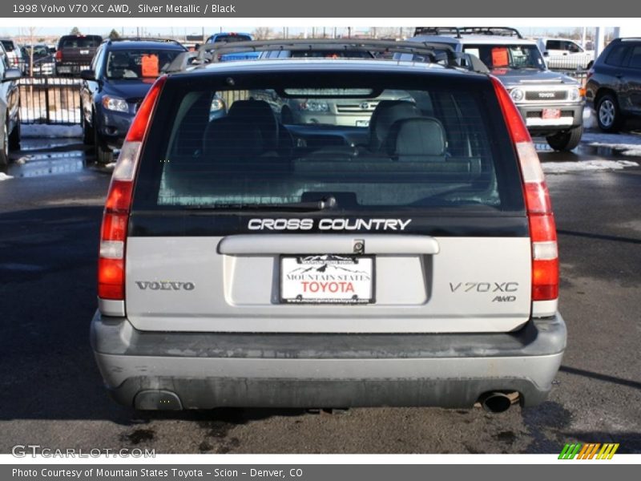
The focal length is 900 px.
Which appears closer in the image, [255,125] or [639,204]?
[255,125]

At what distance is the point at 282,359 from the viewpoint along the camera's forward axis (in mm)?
3654

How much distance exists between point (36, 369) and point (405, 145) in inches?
107

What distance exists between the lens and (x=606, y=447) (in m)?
4.33

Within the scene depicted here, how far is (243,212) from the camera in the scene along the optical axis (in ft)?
12.1

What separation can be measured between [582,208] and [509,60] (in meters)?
7.02

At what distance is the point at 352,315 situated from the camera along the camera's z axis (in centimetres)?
375

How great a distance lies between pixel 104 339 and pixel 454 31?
53.4 ft

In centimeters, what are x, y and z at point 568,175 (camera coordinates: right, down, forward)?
(359, -93, 1300)

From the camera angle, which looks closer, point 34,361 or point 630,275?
point 34,361

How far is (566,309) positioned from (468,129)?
306 cm

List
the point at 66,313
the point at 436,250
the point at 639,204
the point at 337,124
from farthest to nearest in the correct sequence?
the point at 639,204
the point at 66,313
the point at 337,124
the point at 436,250

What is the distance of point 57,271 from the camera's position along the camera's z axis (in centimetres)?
738

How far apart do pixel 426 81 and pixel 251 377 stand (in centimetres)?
145

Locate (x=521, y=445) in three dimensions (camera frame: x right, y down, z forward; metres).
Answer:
(0.97, 0.99, 4.36)

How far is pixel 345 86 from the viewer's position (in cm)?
387

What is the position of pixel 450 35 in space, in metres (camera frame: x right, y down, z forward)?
(2.58, -4.06, 17.84)

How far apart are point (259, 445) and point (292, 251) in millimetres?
1170

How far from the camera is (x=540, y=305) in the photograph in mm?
3789

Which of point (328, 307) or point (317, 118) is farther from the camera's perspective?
point (317, 118)

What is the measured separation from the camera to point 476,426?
4.60 m

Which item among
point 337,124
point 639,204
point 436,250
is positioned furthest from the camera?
point 639,204

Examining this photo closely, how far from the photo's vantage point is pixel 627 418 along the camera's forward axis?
4.64 meters
